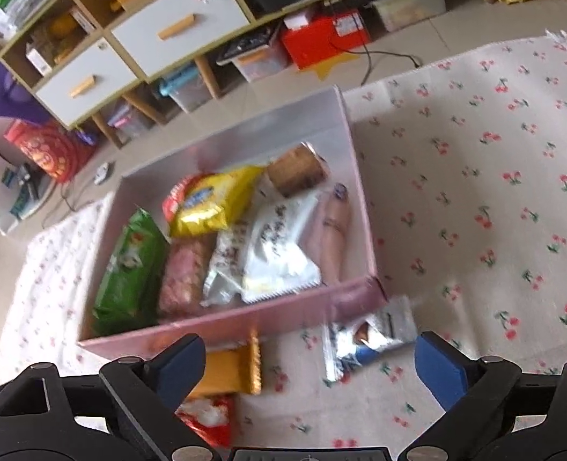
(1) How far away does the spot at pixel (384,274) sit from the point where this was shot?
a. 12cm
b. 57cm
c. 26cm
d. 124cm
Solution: c
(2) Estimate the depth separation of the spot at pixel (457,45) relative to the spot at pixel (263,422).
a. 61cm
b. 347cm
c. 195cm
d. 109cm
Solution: a
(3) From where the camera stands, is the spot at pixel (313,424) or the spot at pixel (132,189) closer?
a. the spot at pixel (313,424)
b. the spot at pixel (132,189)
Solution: a
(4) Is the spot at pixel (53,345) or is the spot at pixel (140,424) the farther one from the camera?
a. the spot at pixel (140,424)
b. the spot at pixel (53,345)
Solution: b
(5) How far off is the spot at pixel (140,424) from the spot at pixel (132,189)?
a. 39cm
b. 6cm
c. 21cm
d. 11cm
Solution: a
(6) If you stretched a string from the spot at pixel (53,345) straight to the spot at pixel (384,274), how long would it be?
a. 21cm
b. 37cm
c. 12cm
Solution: b
